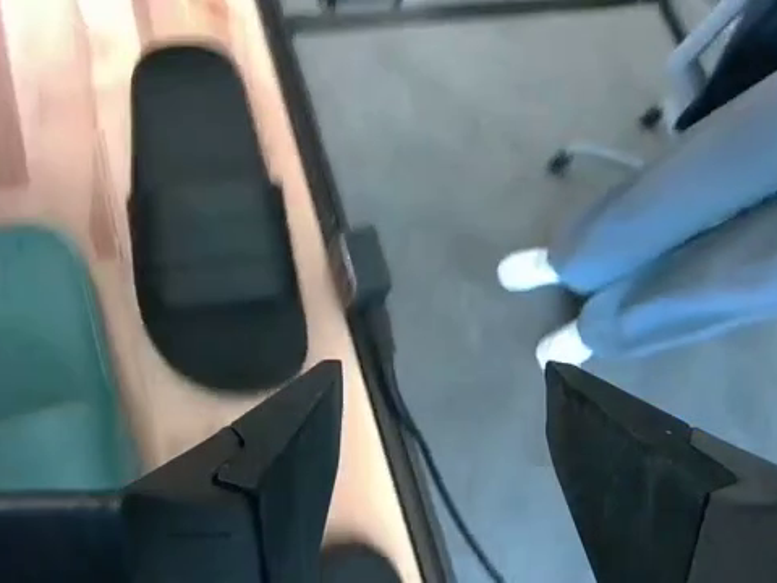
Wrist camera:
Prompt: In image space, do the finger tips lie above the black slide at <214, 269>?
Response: No.

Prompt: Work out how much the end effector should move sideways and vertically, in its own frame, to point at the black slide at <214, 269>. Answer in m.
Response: It's 0.123 m to the left and 0.036 m down in the gripper's frame.

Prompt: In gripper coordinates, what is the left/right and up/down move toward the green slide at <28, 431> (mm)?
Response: The alignment correction needed for the green slide at <28, 431> in the gripper's own frame is 193 mm to the left and 92 mm down.

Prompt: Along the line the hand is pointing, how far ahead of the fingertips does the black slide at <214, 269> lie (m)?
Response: Still 0.201 m.

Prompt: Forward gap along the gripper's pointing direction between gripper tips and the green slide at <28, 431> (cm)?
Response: Something like 11.7 cm.

